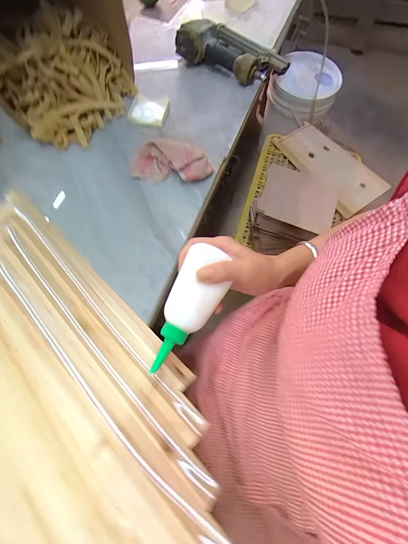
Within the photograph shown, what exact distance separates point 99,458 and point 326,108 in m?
1.360

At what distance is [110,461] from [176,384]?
0.345 feet

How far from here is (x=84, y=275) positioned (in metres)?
0.385

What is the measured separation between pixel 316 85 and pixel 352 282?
1228 mm

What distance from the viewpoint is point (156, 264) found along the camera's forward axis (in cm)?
41.0

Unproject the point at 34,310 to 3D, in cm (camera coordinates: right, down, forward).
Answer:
(-21.7, 4.9, 31.7)

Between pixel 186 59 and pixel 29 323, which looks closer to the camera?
pixel 29 323

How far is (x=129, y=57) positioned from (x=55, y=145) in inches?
9.27

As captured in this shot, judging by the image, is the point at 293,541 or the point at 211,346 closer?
the point at 293,541

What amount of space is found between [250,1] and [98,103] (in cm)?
66.7

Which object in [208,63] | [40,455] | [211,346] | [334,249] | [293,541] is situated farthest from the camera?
[208,63]

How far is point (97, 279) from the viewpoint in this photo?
392 millimetres

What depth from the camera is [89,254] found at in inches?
16.22

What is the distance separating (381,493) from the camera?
134mm

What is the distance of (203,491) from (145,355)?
16.2 cm

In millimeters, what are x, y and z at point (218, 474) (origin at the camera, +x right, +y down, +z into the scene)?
(20, 279, 342)

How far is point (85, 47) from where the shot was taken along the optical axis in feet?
1.644

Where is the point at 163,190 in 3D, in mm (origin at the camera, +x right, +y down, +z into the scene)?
(-75, -152, 462)

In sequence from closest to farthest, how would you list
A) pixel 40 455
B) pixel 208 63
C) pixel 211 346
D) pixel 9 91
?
pixel 40 455, pixel 211 346, pixel 9 91, pixel 208 63

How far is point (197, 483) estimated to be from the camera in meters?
0.270

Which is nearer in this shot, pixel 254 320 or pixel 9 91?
pixel 254 320

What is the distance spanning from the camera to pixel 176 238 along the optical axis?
431 millimetres

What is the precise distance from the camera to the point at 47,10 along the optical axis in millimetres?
484
